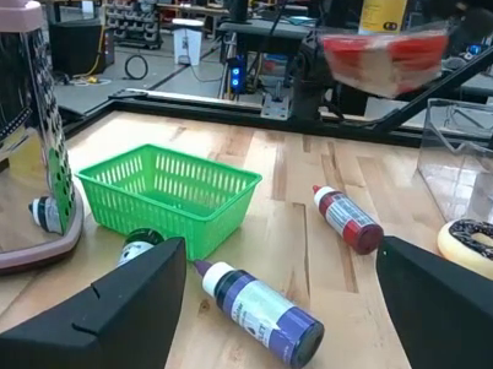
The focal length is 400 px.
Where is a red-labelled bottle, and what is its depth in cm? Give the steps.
Pixel: (356, 226)
Edges: (333, 229), (356, 206)
Apparent size = sqrt((356 - 333)^2 + (229 - 206)^2) = 33 px
True size ≈ 3.3 cm
Depth = focal length * true size / apparent size = 400 * 3.3 / 33 = 40.0 cm
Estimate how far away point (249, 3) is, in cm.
109.9
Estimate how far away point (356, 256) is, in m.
0.39
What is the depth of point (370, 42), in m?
0.34
